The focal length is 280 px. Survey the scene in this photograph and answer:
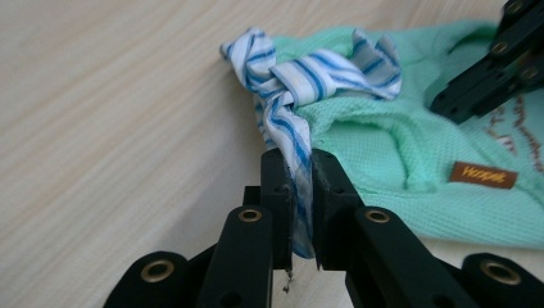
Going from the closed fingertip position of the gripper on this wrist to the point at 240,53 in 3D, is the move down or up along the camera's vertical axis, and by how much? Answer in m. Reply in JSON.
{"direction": "up", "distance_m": 0.058}

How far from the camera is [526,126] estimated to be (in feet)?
0.569

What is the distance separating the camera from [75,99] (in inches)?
6.65

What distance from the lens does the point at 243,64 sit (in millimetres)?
136

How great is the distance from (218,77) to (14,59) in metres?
0.130

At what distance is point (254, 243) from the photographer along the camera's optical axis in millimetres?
61

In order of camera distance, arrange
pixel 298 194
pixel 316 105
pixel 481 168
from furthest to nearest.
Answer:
pixel 481 168, pixel 316 105, pixel 298 194

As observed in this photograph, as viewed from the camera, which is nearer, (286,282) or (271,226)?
(271,226)

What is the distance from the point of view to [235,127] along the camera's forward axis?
17.0cm

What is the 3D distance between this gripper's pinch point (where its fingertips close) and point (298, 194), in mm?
19

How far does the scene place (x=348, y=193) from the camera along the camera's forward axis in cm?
7.6

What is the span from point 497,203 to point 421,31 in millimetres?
132

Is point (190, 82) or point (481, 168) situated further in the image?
point (190, 82)

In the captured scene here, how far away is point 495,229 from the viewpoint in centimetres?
13.1

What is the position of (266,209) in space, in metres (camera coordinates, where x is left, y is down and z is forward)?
(0.002, 0.015, 0.074)

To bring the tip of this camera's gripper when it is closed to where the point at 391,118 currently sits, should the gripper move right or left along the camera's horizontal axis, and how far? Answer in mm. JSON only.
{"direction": "right", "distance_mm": 51}

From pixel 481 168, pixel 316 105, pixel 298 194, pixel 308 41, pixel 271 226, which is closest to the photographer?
pixel 271 226

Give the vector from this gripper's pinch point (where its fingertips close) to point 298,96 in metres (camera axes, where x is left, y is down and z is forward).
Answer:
(-0.001, -0.032, 0.004)

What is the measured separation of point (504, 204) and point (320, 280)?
0.352 ft

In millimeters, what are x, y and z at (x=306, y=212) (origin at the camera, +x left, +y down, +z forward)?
(-11, 20, 94)

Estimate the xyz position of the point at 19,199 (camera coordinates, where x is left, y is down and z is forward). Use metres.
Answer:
(0.129, 0.023, 0.142)

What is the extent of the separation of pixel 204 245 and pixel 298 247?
64 millimetres

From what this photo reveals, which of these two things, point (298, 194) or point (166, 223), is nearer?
point (298, 194)

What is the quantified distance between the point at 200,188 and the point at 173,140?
0.034 meters

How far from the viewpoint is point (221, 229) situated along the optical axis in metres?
0.144

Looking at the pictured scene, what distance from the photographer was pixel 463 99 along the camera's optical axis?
0.526 ft

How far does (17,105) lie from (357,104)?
0.194m
